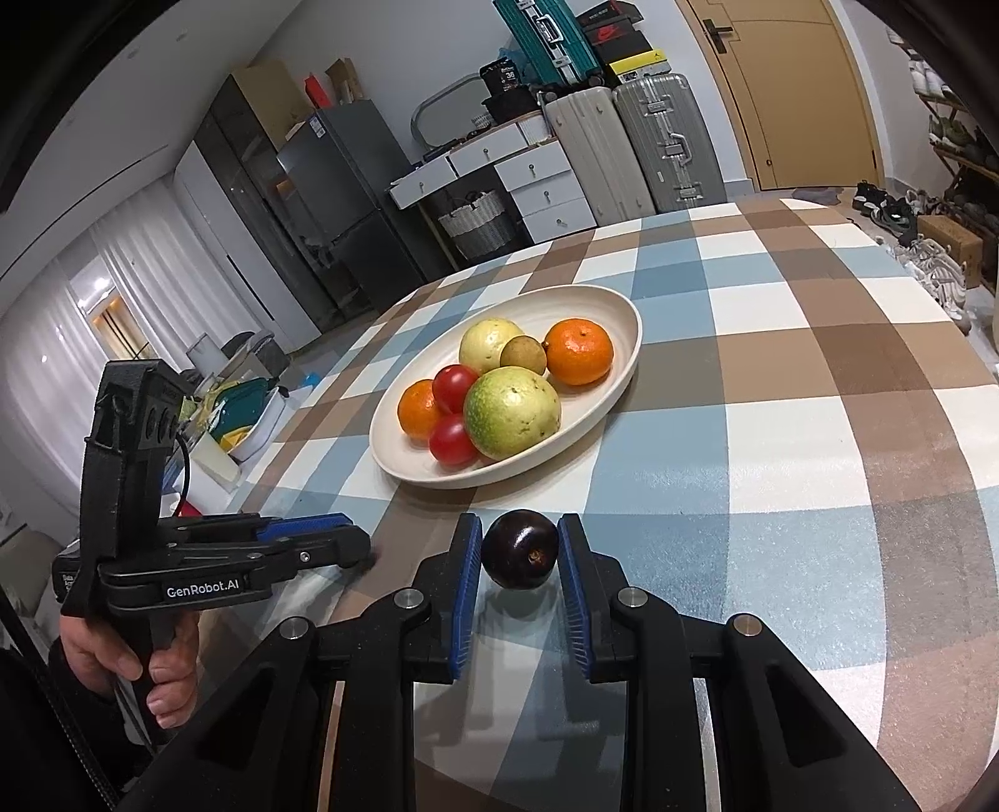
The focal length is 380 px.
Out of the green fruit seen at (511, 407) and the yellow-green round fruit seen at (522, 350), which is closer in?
green fruit

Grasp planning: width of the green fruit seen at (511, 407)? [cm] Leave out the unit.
4.6

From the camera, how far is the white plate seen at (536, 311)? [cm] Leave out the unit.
30.5

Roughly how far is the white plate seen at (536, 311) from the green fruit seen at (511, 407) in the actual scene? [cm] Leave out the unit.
16.0

